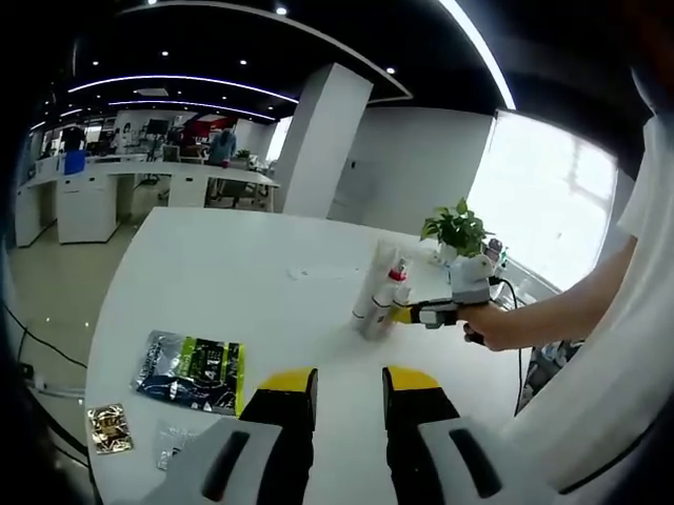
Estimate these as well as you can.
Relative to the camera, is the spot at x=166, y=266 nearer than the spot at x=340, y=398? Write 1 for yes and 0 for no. 0
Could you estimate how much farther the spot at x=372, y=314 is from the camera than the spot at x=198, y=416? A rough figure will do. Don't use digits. Twenty-two centimetres.
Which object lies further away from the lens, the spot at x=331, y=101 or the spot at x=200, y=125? The spot at x=200, y=125.
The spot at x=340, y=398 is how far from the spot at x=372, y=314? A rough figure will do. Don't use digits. Sixteen centimetres.
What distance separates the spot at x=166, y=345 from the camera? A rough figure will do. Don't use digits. Twenty-three centimetres.
